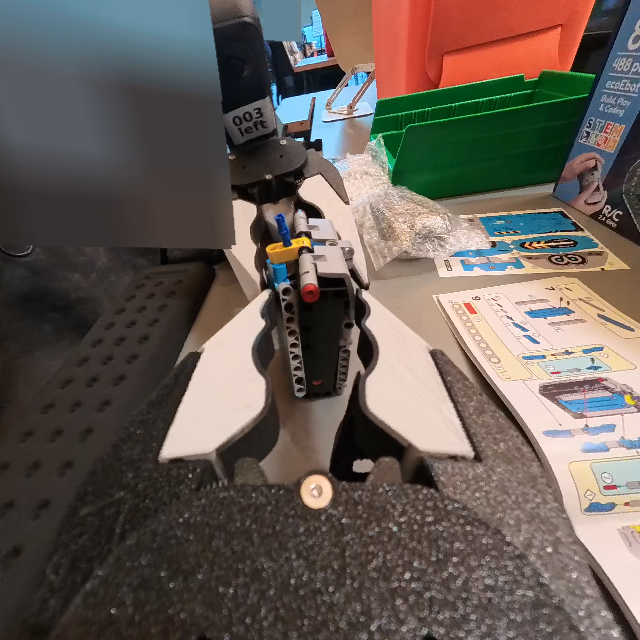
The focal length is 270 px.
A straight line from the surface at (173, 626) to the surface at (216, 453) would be 2.8cm long.
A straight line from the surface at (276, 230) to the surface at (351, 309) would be 10.3cm long.
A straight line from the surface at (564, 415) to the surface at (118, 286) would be 41.9cm long.
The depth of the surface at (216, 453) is 6.2cm.
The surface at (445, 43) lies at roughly 43.1cm from the camera.
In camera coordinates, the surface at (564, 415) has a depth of 15.5cm.
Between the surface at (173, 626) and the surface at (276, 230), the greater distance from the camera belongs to the surface at (276, 230).
